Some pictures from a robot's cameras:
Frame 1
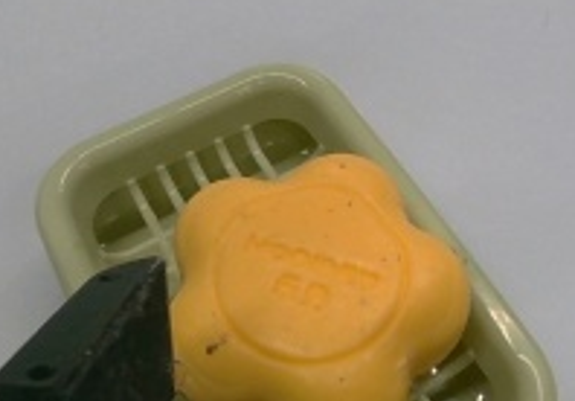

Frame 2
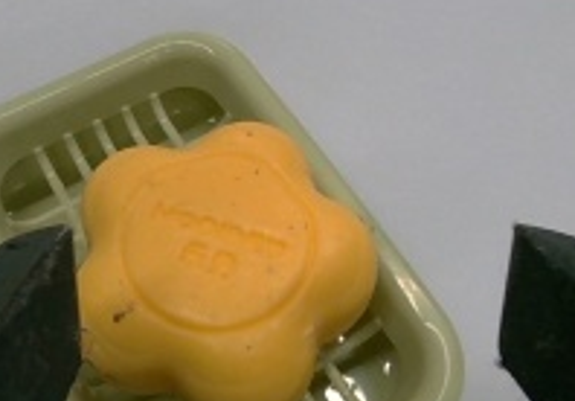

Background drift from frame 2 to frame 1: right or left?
Right.
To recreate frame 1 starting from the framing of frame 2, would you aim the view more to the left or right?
Left.
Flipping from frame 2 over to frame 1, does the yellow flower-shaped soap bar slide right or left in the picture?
Right.
